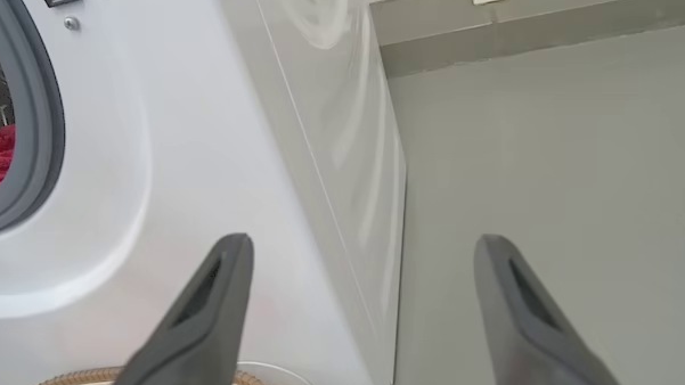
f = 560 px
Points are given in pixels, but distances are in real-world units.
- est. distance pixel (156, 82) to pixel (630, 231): 22.0 inches
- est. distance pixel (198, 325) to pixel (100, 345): 17.9 inches
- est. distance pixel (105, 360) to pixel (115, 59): 11.7 inches
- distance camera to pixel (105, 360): 19.5 inches
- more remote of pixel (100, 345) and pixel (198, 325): Pixel (100, 345)
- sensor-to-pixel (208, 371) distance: 3.3 inches
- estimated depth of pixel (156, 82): 12.2 inches
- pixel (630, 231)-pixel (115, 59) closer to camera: Pixel (115, 59)
